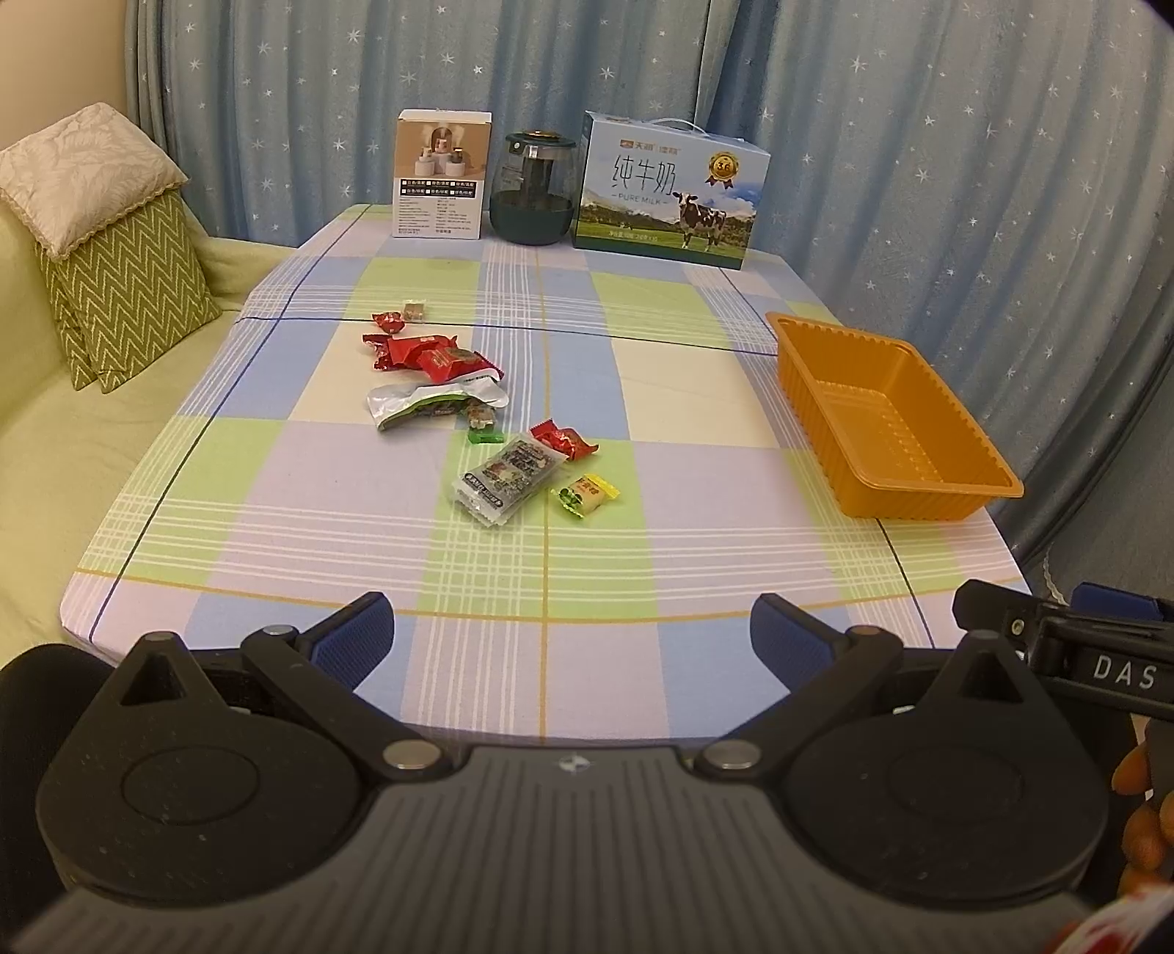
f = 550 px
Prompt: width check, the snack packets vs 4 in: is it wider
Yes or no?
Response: No

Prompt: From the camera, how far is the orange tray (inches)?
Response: Around 22.4 in.

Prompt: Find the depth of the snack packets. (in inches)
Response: Somewhere near 15.0 in.

